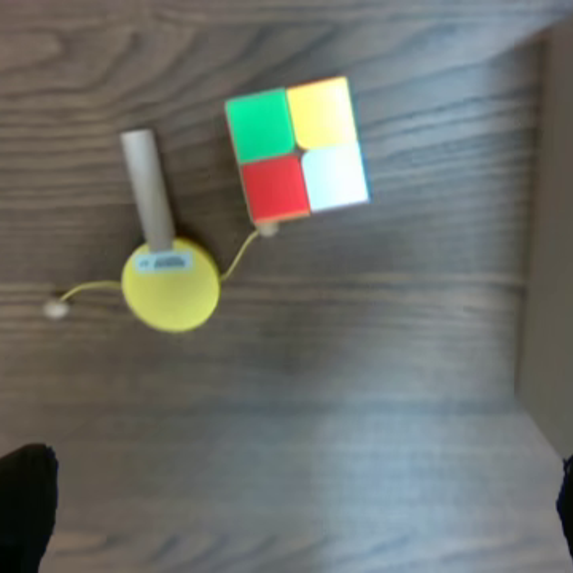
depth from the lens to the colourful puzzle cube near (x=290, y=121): 202 millimetres
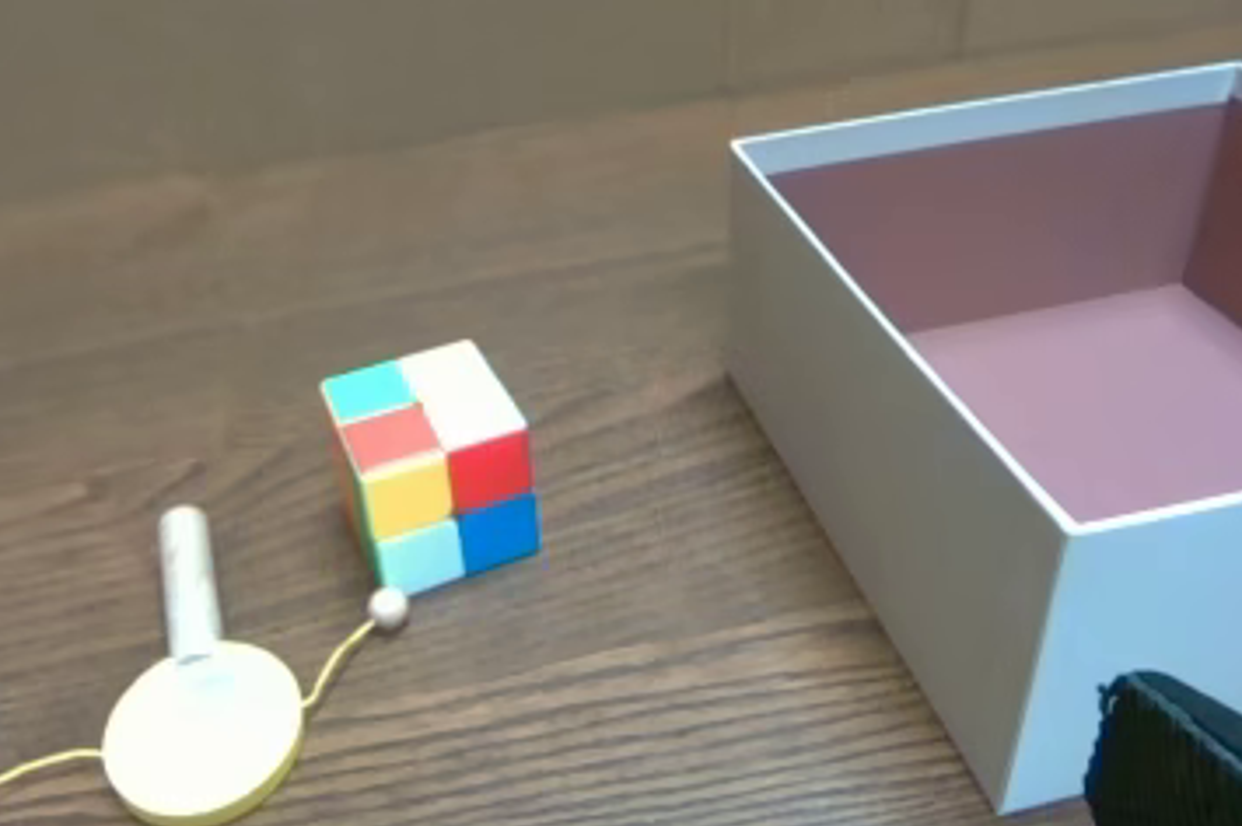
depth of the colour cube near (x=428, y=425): 323 millimetres
